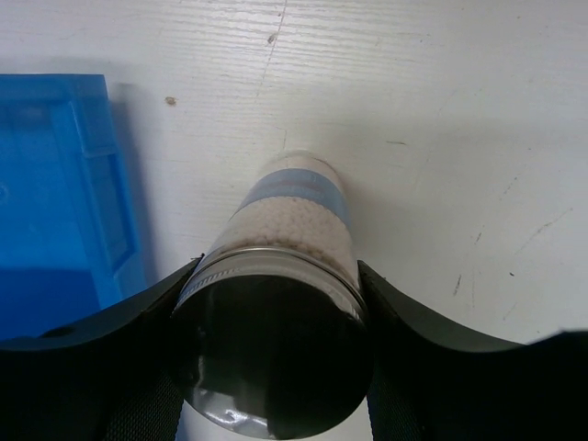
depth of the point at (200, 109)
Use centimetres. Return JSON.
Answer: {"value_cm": 22.8}
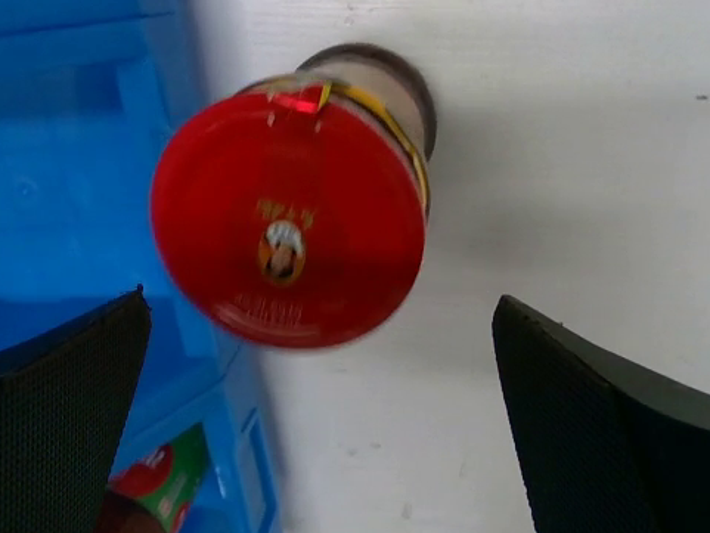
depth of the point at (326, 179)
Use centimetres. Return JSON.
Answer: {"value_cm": 12.4}
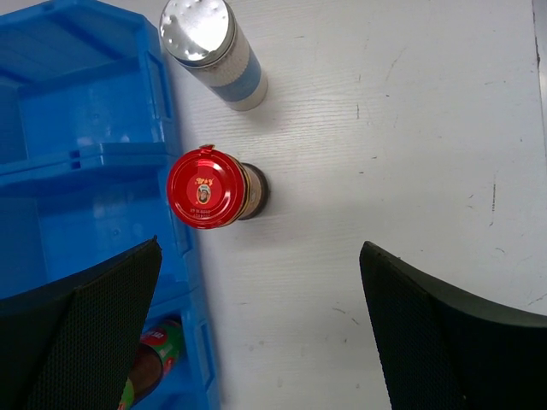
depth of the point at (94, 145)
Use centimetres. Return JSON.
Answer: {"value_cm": 31.4}
